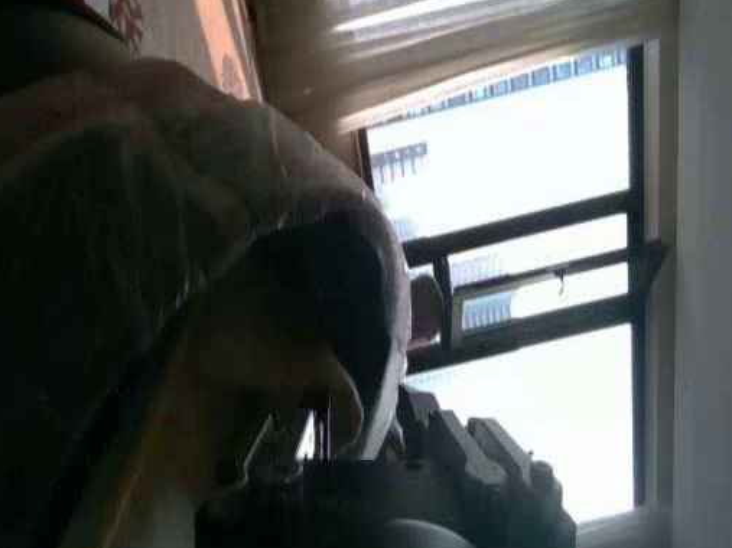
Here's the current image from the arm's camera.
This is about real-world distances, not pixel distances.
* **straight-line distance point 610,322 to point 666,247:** 0.58 m
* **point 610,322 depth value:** 3.39 m
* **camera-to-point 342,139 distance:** 2.82 m
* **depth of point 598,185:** 3.17 m
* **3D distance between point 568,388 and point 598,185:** 1.15 m
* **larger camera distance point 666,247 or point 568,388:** point 568,388
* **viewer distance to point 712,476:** 2.86 m
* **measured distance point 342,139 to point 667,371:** 2.44 m
